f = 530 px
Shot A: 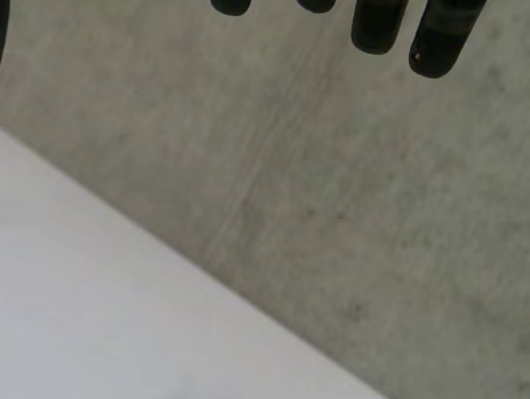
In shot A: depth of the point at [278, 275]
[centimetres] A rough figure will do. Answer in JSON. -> {"estimate_cm": 72}
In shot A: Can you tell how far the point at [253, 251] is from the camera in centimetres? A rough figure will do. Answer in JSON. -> {"estimate_cm": 73}
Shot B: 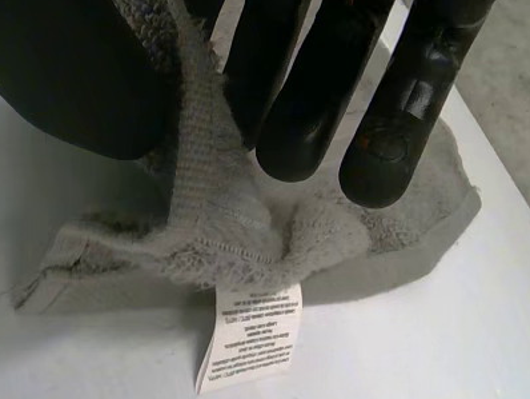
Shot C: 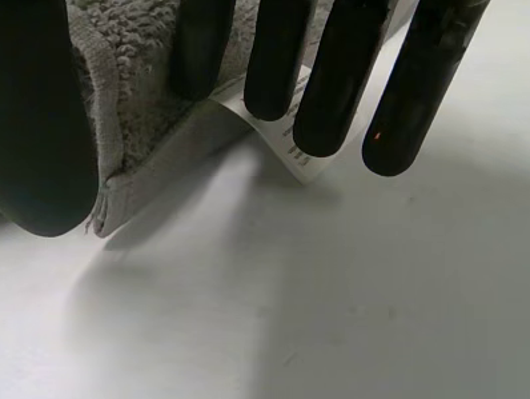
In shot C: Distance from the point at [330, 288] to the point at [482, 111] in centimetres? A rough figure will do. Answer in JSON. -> {"estimate_cm": 11}
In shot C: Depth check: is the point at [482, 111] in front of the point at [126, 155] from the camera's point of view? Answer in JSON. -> {"estimate": false}
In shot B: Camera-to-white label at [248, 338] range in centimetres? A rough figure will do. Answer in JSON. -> {"estimate_cm": 18}
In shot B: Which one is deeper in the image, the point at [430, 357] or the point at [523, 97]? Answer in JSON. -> {"estimate": "point at [523, 97]"}
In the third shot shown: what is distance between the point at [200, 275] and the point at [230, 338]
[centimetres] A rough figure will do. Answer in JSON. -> {"estimate_cm": 2}
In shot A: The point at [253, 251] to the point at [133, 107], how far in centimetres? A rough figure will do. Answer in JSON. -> {"estimate_cm": 28}
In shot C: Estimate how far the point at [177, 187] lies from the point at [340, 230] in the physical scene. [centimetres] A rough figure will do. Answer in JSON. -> {"estimate_cm": 5}
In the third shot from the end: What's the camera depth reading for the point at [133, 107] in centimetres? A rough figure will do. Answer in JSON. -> {"estimate_cm": 78}
